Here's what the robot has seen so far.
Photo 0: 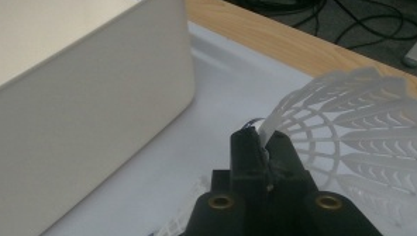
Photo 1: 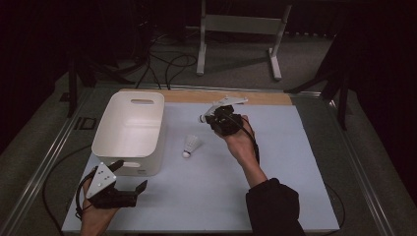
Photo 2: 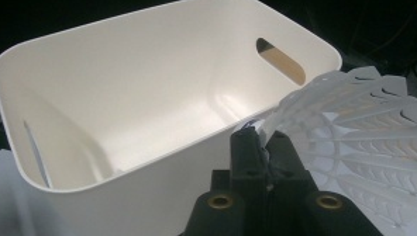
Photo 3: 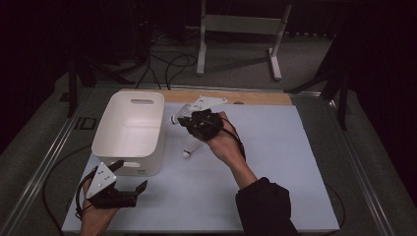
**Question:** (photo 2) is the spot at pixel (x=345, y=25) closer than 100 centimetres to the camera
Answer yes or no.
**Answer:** no

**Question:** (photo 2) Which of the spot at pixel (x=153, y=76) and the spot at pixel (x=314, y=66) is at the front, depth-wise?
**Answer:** Should be the spot at pixel (x=314, y=66).

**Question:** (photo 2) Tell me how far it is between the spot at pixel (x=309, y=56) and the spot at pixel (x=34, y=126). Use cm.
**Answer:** About 26.4 centimetres.

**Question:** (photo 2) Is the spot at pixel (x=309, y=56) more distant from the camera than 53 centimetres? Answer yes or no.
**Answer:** no

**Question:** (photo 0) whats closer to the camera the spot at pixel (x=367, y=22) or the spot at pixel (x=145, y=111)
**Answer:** It's the spot at pixel (x=145, y=111).

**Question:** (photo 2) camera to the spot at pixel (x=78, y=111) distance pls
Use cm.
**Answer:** Maybe 34.6 centimetres.

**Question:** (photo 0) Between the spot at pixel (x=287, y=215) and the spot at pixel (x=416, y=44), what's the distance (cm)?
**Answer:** Around 150.7 centimetres.

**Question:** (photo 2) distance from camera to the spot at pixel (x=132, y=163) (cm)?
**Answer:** The spot at pixel (x=132, y=163) sits about 36.8 centimetres away.

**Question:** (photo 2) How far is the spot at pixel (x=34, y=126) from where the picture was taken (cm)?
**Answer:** I'd say 28.3 centimetres.

